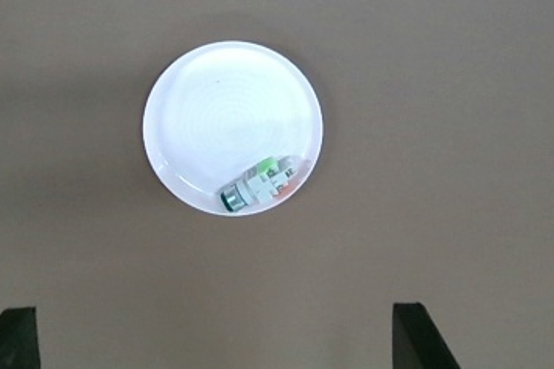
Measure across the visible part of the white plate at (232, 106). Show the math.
Physical size ~ 18.6 cm
Opposite edges: (143, 129), (322, 129)
Size in pixels = 322 - 143 = 179 px
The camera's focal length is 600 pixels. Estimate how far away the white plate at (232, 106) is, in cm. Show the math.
Distance = focal length * physical size / size in pixels = 600 * 18.6 / 179 = 62.3 cm
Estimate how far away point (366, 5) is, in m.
0.61
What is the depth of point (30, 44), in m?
0.62
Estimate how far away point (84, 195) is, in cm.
65.0
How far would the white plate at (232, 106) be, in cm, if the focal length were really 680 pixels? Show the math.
Distance = focal length * physical size / size in pixels = 680 * 18.6 / 179 = 70.7 cm
